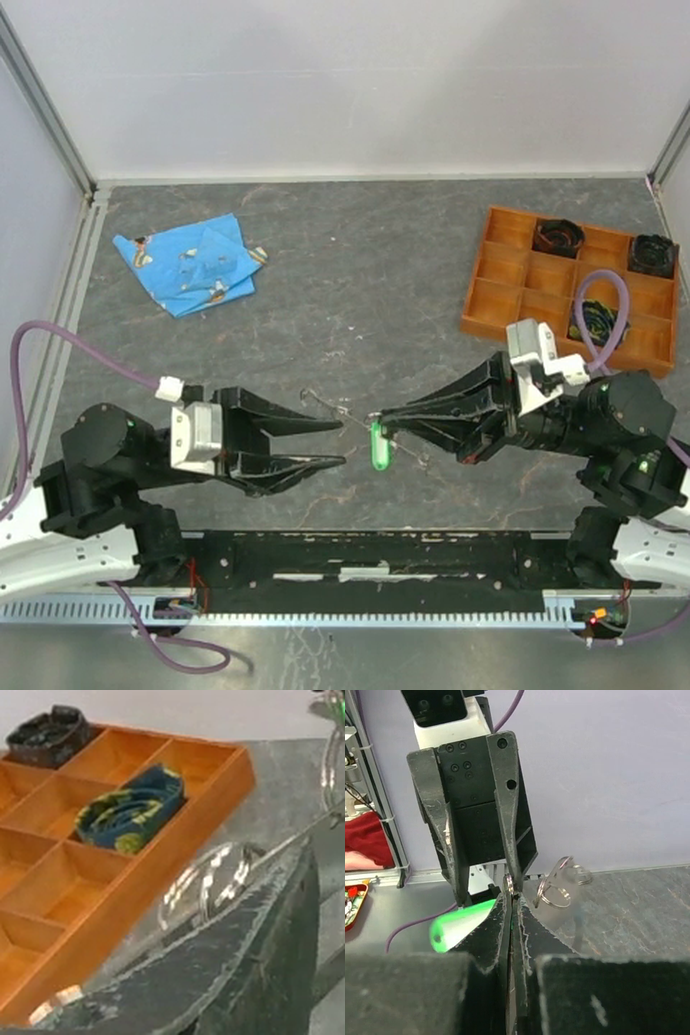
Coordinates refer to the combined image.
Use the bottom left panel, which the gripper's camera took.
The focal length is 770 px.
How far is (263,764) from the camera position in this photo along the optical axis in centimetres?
83.4

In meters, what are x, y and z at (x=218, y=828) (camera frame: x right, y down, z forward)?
(0.045, -0.032, 0.770)

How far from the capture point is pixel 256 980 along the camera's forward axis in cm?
9.1

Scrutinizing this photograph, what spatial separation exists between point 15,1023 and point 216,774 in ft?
0.918

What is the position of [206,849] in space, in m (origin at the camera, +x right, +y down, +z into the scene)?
(0.033, -0.012, 0.751)

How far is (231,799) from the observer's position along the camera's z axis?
778 mm

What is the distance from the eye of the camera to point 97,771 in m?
0.860

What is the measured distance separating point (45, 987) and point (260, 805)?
10.52 inches

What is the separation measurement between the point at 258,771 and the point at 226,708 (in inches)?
4.60

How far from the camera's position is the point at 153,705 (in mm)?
937

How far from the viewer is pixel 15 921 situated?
0.699m

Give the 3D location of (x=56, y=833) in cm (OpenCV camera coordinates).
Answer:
(-10.7, -3.0, 82.4)

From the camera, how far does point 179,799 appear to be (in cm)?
72.6

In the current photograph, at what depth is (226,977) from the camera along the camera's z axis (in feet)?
0.293

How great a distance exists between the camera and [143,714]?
951 millimetres

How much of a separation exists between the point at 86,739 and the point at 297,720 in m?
0.229
